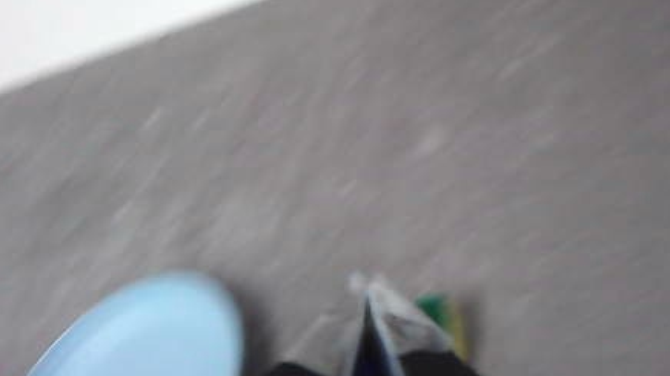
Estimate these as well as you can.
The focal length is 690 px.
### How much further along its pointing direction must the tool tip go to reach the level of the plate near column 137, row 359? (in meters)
0.30 meters.

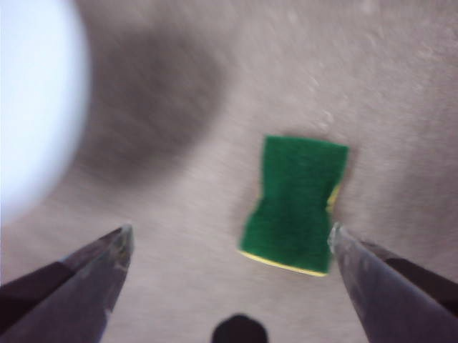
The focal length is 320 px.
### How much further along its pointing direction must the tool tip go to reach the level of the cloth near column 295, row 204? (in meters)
0.10 meters.

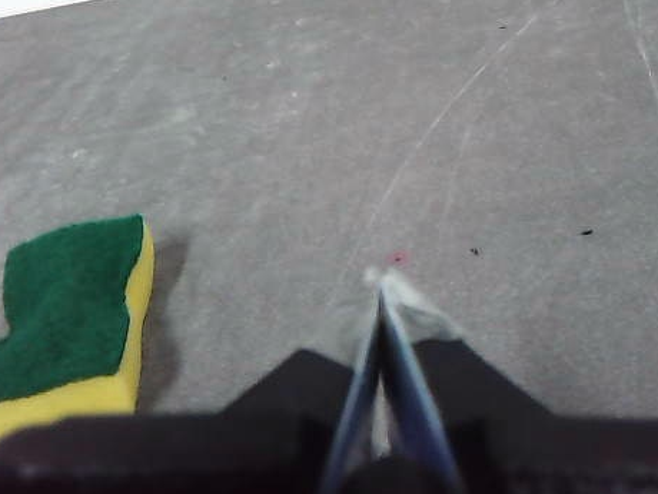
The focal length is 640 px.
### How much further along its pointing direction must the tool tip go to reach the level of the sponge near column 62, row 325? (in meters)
0.11 meters.

